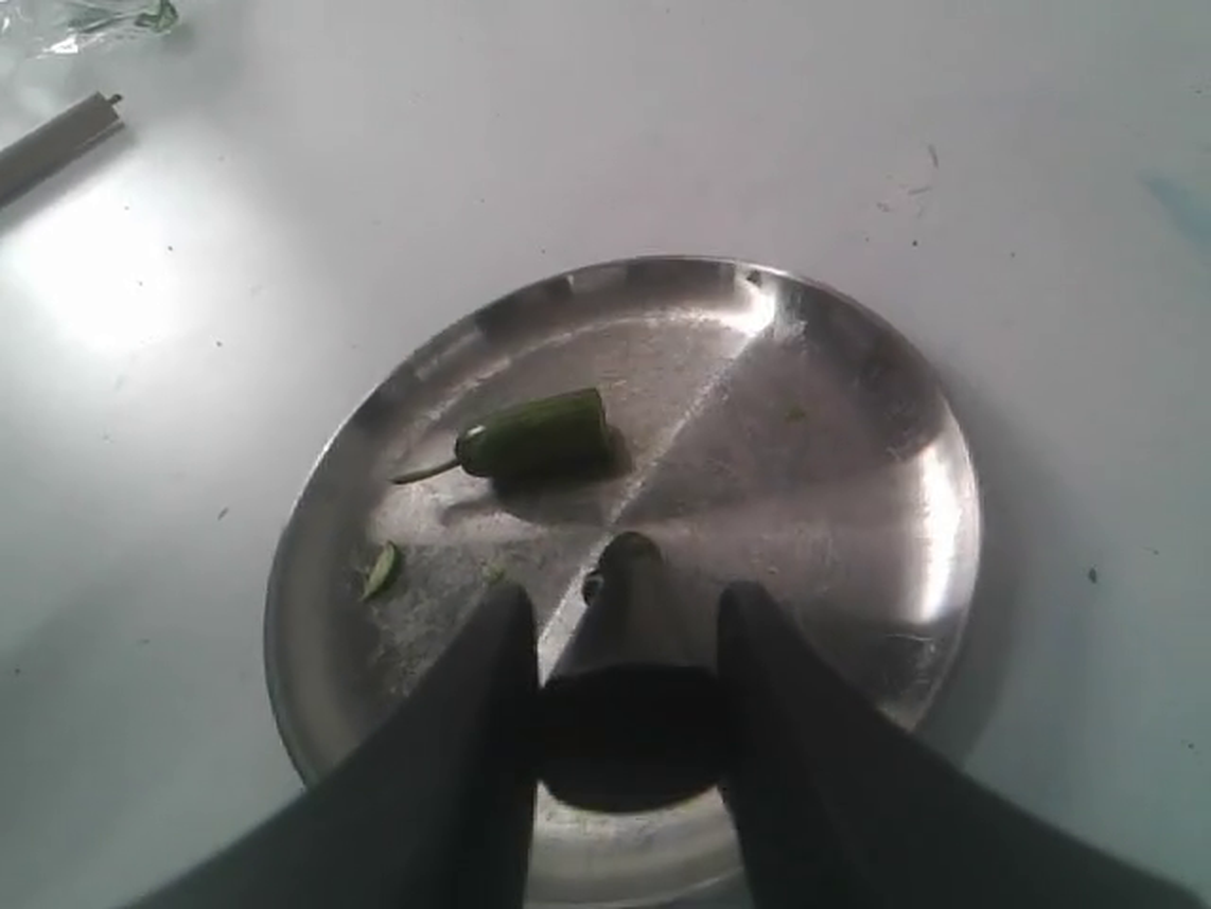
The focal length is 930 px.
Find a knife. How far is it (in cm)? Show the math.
Location: (632, 694)
Edge pixels: (532, 739), (731, 739)
Span in the image = 731 − 532 = 199 px
True span ≈ 2.3 cm
Distance from the camera = focal length × true span / span in the image = 930 × 2.3 / 199 = 10.7 cm
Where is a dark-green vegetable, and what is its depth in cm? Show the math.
Location: (536, 436)
Edge pixels: (495, 413), (506, 478)
Span in the image = √((506 − 495)² + (478 − 413)²) = 66 px
True span ≈ 2.5 cm
Distance from the camera = focal length × true span / span in the image = 930 × 2.5 / 66 = 35.2 cm
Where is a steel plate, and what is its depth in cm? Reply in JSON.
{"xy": [850, 472], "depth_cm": 32.5}
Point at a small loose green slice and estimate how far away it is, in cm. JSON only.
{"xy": [379, 569], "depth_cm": 34.5}
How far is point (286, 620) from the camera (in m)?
0.34
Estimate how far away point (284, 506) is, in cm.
39.1
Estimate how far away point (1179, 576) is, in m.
0.28
